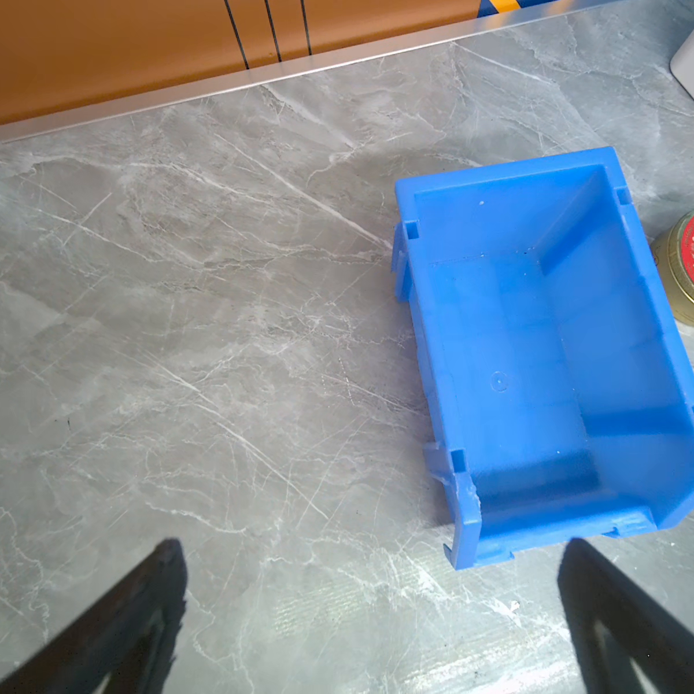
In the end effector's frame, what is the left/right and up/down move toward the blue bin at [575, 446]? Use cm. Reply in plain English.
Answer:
The in-plane displacement from the gripper axis to the blue bin at [575, 446] amounts to 17.0 cm right and 13.2 cm down.
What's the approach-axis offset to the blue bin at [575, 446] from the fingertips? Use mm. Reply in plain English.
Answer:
Projected onto the approach axis, the distance from the fingertips to the blue bin at [575, 446] comes to 190 mm.
